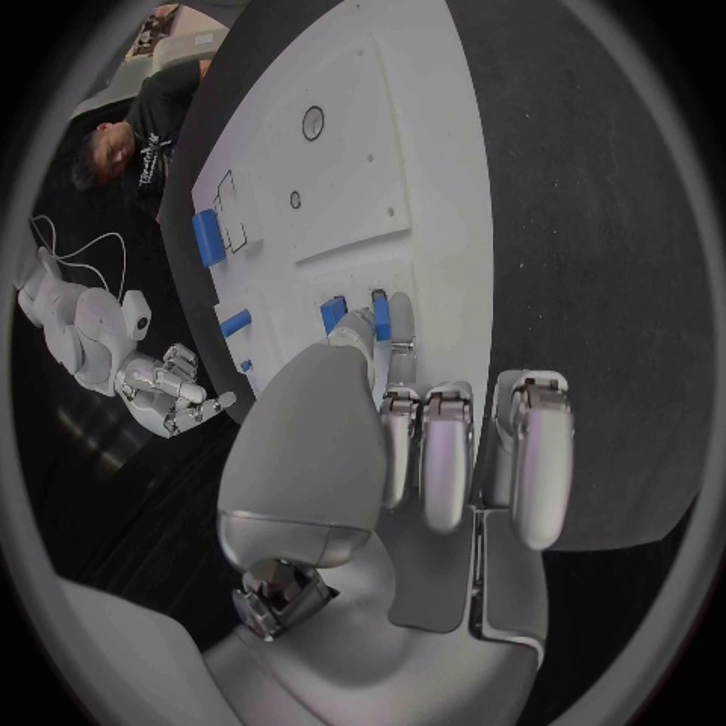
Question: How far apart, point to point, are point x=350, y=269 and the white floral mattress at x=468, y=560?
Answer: not in the image

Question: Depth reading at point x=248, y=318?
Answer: 22.8 cm

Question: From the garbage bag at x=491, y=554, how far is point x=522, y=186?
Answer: not found

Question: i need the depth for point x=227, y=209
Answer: 17.6 cm

